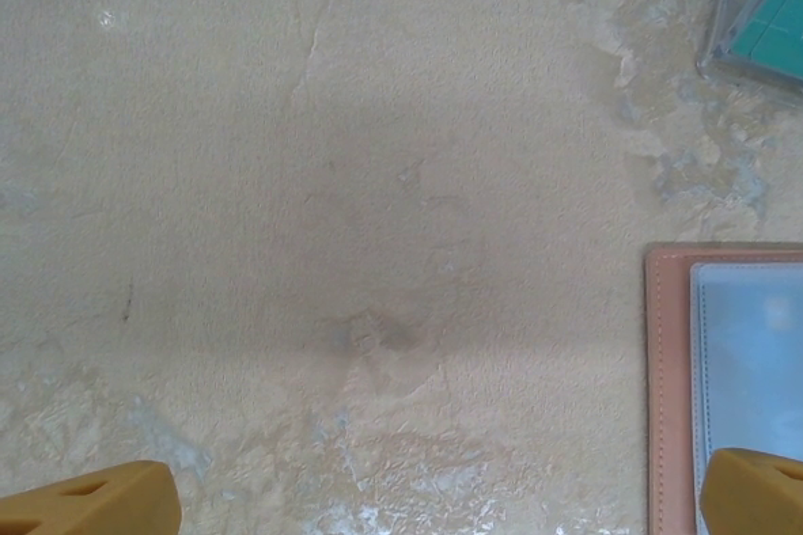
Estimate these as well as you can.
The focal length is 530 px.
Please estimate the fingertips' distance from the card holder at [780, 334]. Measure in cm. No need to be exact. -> 15 centimeters.
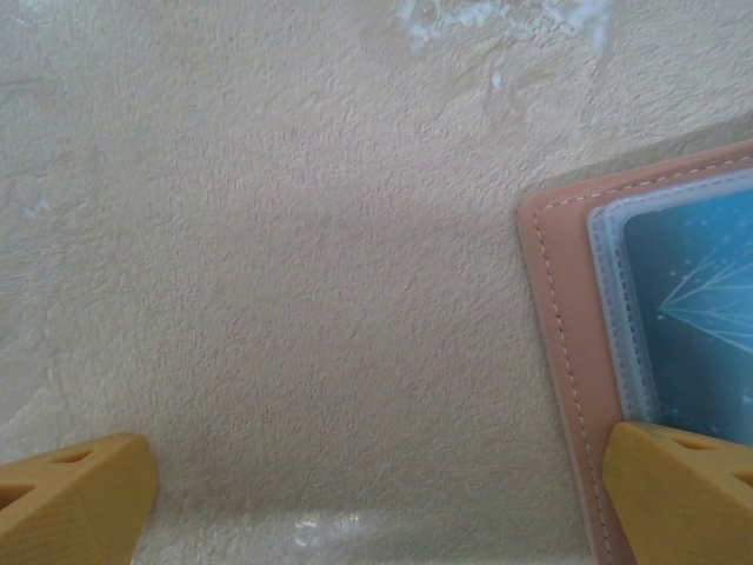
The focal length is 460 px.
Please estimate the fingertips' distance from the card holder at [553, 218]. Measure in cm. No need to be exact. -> 6 centimeters.
